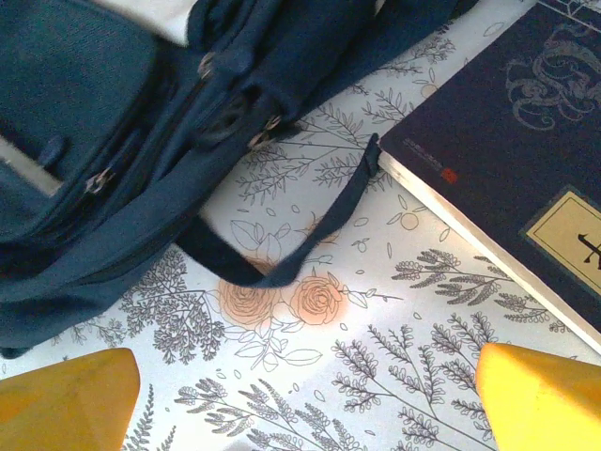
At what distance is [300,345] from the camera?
196mm

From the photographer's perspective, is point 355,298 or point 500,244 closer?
point 500,244

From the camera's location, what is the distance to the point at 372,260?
0.196 metres

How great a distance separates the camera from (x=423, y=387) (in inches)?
6.83

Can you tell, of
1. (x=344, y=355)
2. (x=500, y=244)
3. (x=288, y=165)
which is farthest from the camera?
(x=288, y=165)

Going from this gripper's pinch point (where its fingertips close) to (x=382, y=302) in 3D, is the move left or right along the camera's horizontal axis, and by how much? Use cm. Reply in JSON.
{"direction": "right", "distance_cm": 4.0}

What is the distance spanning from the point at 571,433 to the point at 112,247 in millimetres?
196

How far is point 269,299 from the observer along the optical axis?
0.683ft

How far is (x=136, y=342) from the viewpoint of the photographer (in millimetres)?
228

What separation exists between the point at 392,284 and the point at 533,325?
6.6 centimetres

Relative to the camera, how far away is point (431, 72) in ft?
0.694

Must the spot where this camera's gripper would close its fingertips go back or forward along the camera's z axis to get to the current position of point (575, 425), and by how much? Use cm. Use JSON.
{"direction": "back", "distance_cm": 3.1}

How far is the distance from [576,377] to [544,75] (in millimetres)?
164

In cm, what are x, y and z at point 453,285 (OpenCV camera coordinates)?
(7.4, 3.0, 18.0)

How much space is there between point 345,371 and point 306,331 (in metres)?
0.028

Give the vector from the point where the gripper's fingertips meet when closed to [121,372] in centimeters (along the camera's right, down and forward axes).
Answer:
(-4.4, -0.1, -0.7)

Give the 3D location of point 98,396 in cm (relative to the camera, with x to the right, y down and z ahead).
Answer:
(-4.4, 3.6, 7.7)

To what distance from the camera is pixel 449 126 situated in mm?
179

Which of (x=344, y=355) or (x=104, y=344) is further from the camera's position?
(x=104, y=344)

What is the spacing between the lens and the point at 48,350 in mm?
247

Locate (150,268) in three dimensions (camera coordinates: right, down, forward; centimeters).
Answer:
(-9.9, 2.8, 23.7)

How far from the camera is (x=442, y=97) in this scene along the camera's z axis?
0.606 feet

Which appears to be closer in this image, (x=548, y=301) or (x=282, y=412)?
(x=548, y=301)

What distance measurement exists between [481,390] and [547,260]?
0.284 ft

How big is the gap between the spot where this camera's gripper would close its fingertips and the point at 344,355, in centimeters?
10.2

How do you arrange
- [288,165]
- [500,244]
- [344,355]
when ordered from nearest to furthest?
[500,244], [344,355], [288,165]
